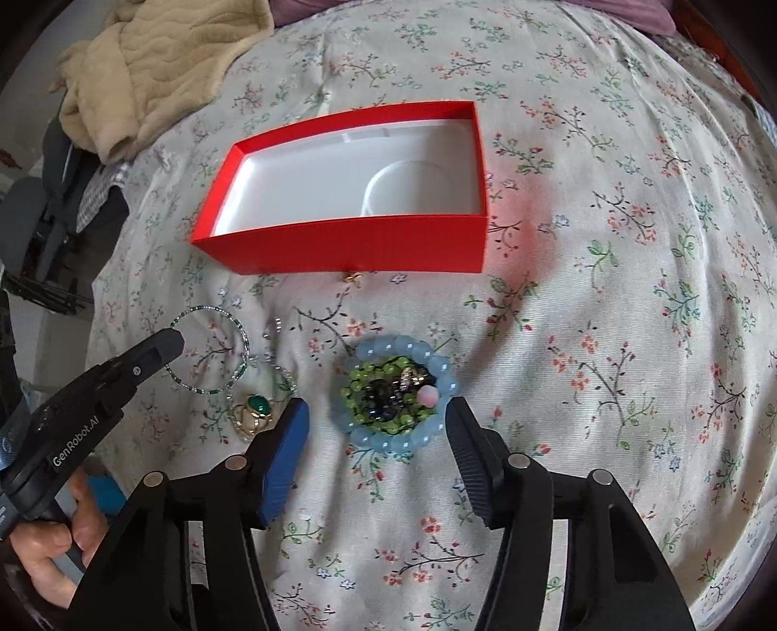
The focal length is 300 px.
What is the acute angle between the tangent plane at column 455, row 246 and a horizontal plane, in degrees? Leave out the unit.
88

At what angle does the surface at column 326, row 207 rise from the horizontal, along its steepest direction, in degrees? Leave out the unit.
3

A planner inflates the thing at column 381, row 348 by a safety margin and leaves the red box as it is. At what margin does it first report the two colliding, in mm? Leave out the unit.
38

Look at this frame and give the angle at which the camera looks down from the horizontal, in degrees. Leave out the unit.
69

